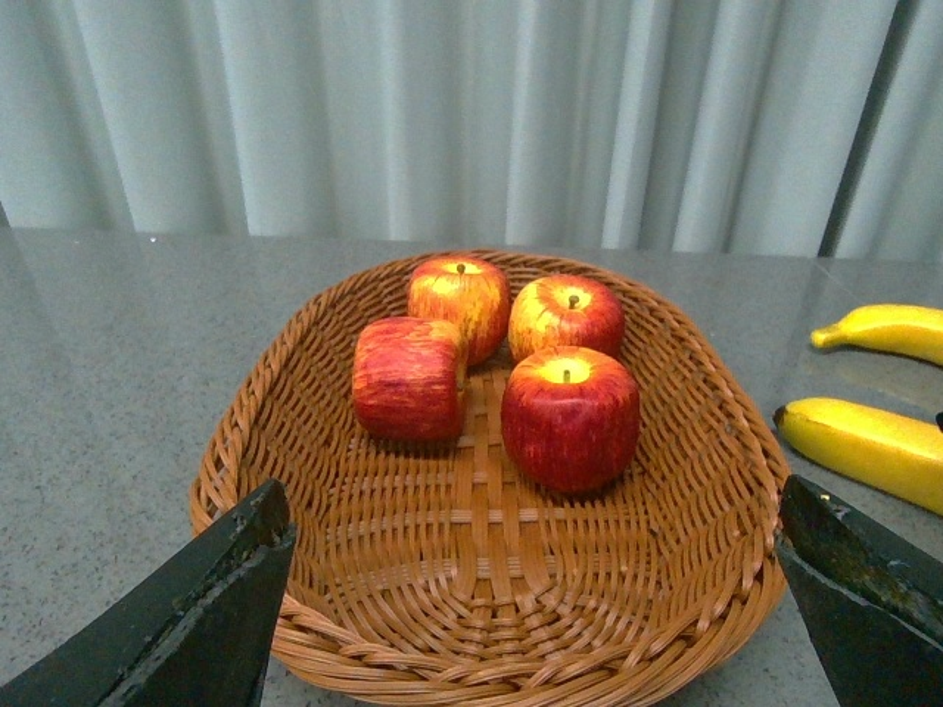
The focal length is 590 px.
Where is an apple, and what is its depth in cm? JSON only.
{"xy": [570, 408], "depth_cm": 26.0}
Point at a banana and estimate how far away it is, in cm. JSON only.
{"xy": [886, 449], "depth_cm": 31.0}
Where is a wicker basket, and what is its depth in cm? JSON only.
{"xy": [450, 582], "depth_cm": 25.2}
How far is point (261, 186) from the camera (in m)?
0.654
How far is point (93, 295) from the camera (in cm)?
53.6
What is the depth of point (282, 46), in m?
0.592
